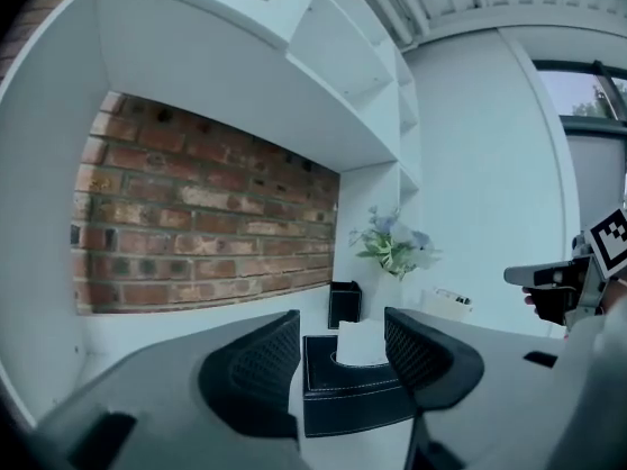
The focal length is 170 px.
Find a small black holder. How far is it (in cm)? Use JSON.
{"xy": [346, 295], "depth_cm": 44.5}
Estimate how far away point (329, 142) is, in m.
0.409
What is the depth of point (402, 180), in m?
0.593
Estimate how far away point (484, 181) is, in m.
0.709
